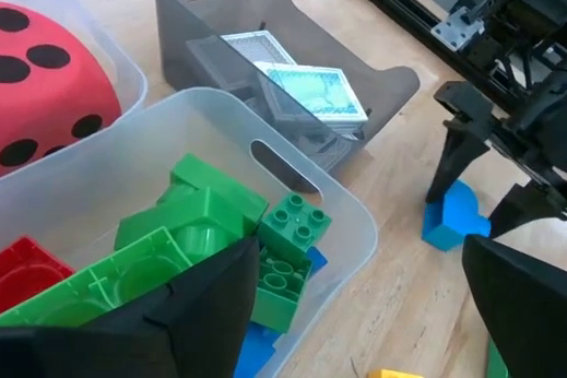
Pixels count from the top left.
Q: To line the green brick at (296, 223) up horizontally with the red die at (46, 101) in the image, which way should it not slide, right or left?
A: right
Q: Should I advise someone starting from the red die at (46, 101) to search to the left in the image for the shorter blue brick at (453, 221)?
A: no
Q: To tow the shorter blue brick at (453, 221) closer to the centre of the photo, which side of it should the rope be tied to, right or left?
A: left
Q: If the red die at (46, 101) and the shorter blue brick at (453, 221) were lined up directly in front of the lens without changing how far each is from it, which would be at least partly hidden, the shorter blue brick at (453, 221) or the red die at (46, 101)?
A: the shorter blue brick
Q: For which would a laser rangefinder at the camera measure a longer light flight time: the shorter blue brick at (453, 221) or the red die at (46, 101)?
A: the shorter blue brick
Q: After a quarter turn clockwise of the image, which of the red die at (46, 101) or the shorter blue brick at (453, 221) lies closer to the left edge?
A: the shorter blue brick
